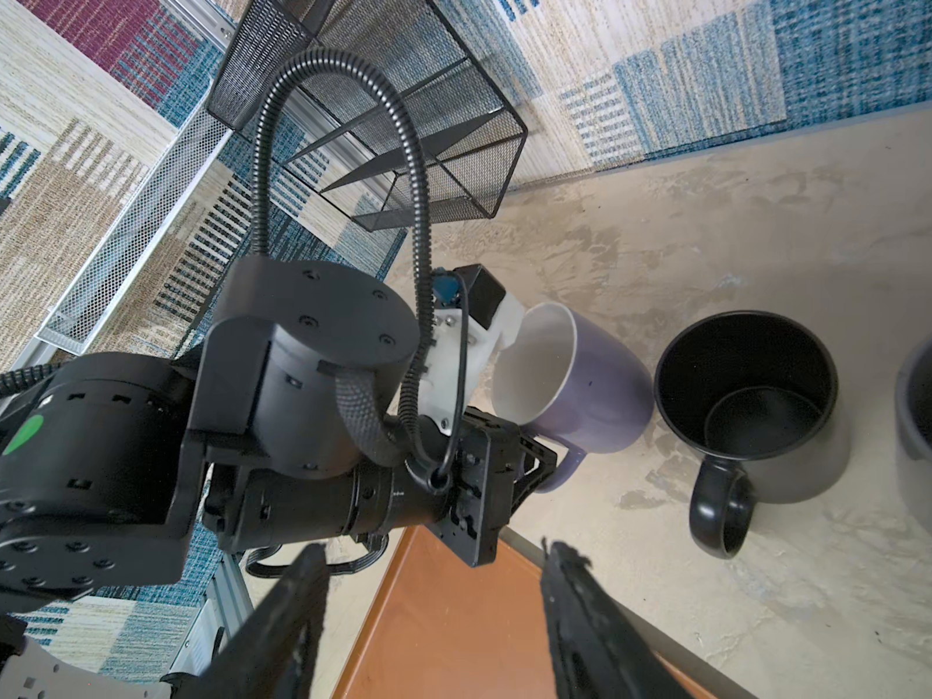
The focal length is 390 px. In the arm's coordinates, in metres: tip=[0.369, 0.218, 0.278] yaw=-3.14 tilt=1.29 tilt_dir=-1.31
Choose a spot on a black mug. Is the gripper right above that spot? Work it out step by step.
Black mug: at (746, 374)
Where the gripper would land: (711, 655)
Offset right in the image: about 0.089 m
Offset up in the image: about 0.138 m
Image right, in the arm's axes = (cos(yaw), sin(yaw)) = (cos(-3.14), sin(-3.14)) = (-1.000, -0.002)
Image up, in the arm's axes = (-sin(yaw), cos(yaw)) = (0.002, -1.000)
Move = offset right * image right + offset up * image up = 0.089 * (-1.000, -0.002) + 0.138 * (0.002, -1.000) = (-0.089, -0.138) m
Goal = tip + move = (0.369, 0.218) + (-0.089, -0.138) = (0.280, 0.080) m
Distance to move = sqrt((-0.089)^2 + (-0.138)^2) = 0.164 m
Lined up (within 0.02 m)? 0.164 >= 0.02, so no
